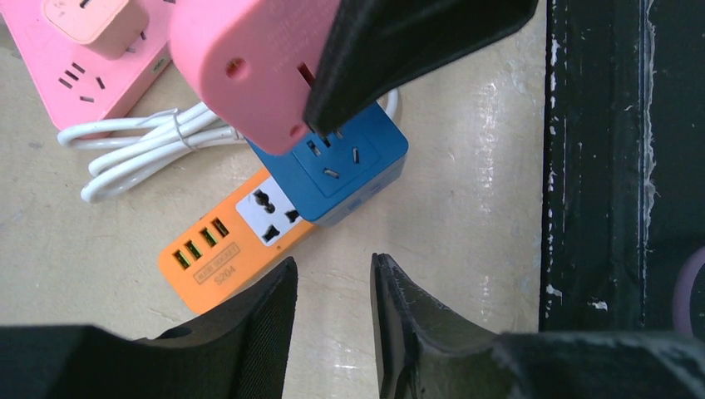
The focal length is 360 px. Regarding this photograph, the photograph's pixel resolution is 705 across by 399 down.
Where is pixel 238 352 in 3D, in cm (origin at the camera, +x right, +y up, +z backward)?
(-2.4, -3.0, -7.1)

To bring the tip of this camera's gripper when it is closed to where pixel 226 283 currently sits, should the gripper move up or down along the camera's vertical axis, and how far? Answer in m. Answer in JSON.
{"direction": "down", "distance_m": 0.026}

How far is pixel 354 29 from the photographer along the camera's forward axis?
3.62 inches

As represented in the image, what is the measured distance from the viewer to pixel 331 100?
108mm

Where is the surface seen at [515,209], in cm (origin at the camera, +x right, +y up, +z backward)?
(10.9, -0.5, -24.7)

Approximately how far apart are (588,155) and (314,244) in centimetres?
19.9

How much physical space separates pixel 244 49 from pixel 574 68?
0.25 m

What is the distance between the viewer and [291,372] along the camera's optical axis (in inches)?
9.59

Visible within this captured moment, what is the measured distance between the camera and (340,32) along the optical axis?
9.5 cm

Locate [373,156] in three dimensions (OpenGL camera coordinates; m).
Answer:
(0.007, 0.021, -0.161)

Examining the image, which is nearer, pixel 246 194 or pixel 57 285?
pixel 246 194

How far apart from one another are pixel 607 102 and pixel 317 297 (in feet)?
0.80

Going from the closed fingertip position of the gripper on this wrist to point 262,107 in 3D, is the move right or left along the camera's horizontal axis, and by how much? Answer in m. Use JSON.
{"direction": "left", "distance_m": 0.019}

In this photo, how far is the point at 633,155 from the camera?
0.793 feet

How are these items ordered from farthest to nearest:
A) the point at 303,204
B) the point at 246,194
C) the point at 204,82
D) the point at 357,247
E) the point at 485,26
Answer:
the point at 357,247 → the point at 246,194 → the point at 303,204 → the point at 485,26 → the point at 204,82

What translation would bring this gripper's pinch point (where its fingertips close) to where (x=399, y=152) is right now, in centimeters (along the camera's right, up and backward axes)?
(2.6, 4.7, -1.2)

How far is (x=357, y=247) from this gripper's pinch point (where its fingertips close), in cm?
10.1

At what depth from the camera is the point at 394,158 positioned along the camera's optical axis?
0.16 m

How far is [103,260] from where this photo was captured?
25.3 cm

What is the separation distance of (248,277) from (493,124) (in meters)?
0.20

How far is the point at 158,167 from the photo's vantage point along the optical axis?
9.37 inches

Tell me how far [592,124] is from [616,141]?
0.02 m

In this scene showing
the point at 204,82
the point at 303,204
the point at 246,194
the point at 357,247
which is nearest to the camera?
the point at 204,82

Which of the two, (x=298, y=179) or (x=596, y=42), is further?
(x=596, y=42)

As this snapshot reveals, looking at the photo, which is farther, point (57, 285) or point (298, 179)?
point (57, 285)

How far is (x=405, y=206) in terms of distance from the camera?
0.25 meters

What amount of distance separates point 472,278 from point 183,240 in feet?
0.63
